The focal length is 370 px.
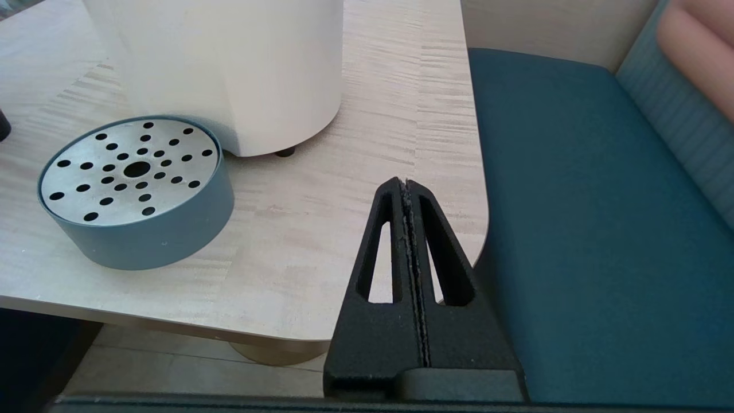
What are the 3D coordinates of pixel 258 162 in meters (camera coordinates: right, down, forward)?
(-0.102, -0.042, 0.341)

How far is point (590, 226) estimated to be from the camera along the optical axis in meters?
0.648

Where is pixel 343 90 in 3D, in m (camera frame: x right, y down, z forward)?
(-0.031, -0.138, 0.434)

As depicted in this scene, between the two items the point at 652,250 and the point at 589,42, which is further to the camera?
the point at 589,42

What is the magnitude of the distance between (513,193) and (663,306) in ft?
0.942

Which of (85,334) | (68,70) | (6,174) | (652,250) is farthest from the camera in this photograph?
(85,334)

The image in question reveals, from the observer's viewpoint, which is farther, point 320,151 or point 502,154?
point 502,154

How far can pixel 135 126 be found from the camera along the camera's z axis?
28.4cm

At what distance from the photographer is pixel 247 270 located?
0.857ft

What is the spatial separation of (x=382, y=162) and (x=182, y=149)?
0.550 ft

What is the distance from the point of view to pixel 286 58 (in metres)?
0.281

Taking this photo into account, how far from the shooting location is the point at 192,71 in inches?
10.64

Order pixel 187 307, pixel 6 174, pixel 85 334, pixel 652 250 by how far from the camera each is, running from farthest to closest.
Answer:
1. pixel 85 334
2. pixel 652 250
3. pixel 6 174
4. pixel 187 307

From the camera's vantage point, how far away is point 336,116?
0.398m

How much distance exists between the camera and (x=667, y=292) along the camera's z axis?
56.4cm

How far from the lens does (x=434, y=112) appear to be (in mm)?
410

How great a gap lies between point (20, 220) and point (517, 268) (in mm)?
598

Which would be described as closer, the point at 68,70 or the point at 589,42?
the point at 68,70

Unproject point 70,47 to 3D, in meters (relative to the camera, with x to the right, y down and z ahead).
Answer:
(-0.410, -0.220, 0.497)

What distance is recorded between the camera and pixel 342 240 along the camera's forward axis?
0.283 metres

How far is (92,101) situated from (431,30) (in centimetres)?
46.3

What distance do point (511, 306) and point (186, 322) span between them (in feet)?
1.507

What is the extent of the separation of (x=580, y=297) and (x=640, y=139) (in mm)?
497
